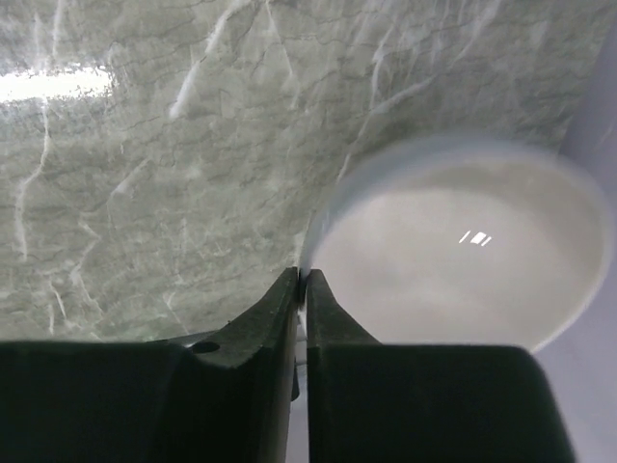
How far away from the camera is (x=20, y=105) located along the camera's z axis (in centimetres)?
13.7

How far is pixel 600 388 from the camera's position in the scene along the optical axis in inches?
9.81

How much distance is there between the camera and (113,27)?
0.128 metres

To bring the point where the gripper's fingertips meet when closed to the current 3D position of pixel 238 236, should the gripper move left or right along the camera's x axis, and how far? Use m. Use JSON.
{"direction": "left", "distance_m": 0.034}

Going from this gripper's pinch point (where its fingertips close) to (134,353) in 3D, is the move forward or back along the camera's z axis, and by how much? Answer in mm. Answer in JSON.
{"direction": "back", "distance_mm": 116}

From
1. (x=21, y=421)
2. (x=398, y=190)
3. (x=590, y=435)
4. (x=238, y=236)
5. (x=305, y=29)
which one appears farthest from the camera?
(x=590, y=435)

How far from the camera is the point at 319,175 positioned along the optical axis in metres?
0.182

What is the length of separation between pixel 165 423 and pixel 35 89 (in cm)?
15.2

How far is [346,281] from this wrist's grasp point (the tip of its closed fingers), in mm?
33

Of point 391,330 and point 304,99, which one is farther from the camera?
point 391,330

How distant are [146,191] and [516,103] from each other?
0.177 meters

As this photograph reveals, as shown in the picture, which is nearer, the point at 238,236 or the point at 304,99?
the point at 304,99

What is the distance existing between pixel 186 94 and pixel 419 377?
14.4cm

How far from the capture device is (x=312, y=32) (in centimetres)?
14.2

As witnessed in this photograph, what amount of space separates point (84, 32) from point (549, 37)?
183mm

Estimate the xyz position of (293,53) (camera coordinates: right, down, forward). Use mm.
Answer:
(-8, -68, 145)

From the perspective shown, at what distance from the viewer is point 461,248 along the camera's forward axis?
180 mm

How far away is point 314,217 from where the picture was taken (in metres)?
0.196

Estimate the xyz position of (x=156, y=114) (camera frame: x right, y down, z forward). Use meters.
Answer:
(-0.063, -0.045, 0.149)

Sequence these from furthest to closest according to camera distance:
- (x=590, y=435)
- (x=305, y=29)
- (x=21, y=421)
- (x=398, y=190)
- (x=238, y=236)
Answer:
(x=590, y=435) > (x=238, y=236) > (x=398, y=190) > (x=305, y=29) > (x=21, y=421)

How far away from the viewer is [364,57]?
0.152 meters

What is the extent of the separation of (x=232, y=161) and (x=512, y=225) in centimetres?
13.0

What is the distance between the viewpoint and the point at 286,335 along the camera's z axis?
0.086 meters

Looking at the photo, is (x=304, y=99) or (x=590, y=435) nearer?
(x=304, y=99)

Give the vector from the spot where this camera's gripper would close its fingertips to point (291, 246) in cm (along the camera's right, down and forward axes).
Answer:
(-0.8, -0.9, 5.7)

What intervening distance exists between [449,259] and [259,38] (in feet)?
0.420

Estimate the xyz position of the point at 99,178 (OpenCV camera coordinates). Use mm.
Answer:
(-92, -22, 161)
